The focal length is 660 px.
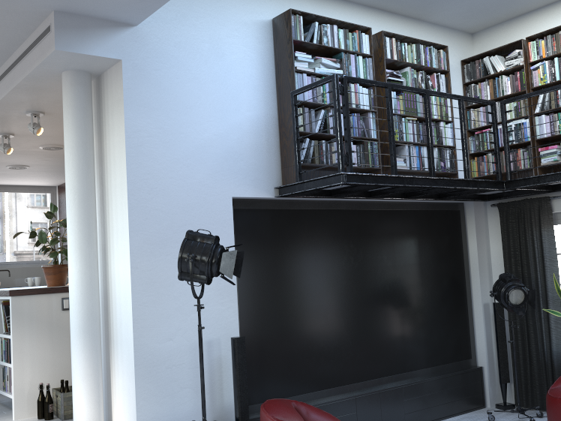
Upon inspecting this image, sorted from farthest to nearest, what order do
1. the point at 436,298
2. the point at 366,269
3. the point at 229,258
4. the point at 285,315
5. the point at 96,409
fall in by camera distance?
1. the point at 436,298
2. the point at 366,269
3. the point at 285,315
4. the point at 96,409
5. the point at 229,258

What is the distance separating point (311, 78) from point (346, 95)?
763 mm

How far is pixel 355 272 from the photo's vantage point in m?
6.82

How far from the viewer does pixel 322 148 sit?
6241 mm

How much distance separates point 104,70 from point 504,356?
5.34 meters

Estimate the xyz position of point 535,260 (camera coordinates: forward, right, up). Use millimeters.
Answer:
(7379, 2871, -565)

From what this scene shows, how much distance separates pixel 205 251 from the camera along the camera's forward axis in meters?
4.81

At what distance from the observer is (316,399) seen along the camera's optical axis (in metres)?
6.35

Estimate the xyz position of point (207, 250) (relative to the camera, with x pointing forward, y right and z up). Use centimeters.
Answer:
(482, -53, -29)

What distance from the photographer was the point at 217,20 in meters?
6.01

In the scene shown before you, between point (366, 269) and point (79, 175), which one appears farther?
point (366, 269)

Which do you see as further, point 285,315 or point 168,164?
point 285,315

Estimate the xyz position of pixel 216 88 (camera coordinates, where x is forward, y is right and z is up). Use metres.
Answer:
(5.92, -0.57, 1.08)

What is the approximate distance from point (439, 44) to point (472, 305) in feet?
10.1

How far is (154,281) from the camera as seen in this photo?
538 centimetres

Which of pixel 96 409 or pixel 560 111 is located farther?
pixel 560 111

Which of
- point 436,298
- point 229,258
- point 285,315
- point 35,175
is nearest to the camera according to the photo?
point 229,258

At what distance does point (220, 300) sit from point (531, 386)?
3934mm

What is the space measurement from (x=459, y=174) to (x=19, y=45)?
4890 millimetres

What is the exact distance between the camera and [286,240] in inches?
250

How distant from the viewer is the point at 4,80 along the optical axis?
6304 mm

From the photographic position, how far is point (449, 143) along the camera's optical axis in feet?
24.0

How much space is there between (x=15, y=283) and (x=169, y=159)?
7.33m
